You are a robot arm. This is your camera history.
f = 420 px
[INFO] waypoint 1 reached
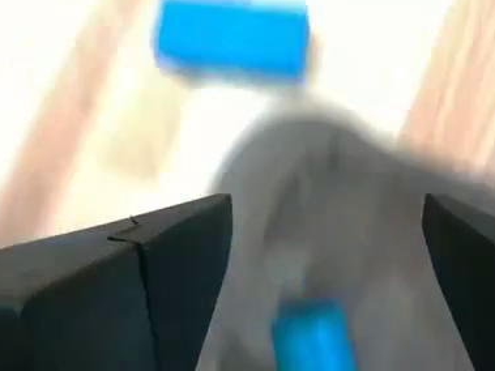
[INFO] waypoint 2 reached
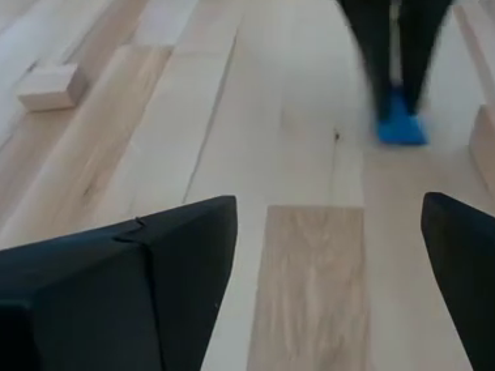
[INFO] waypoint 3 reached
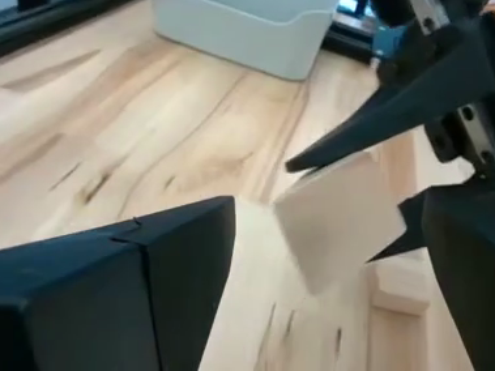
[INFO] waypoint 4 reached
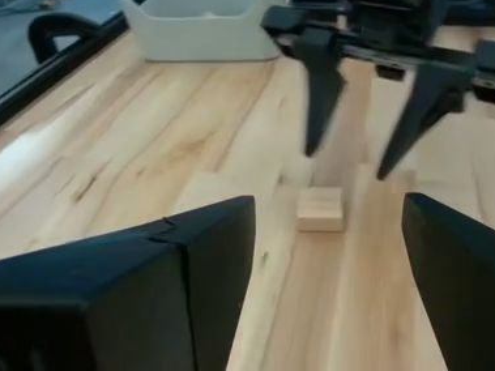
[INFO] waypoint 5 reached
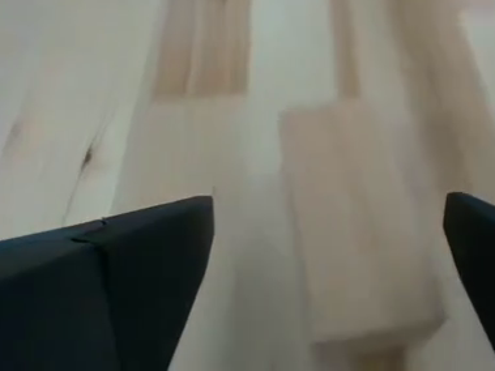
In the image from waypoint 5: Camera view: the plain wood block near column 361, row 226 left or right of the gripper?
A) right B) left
A
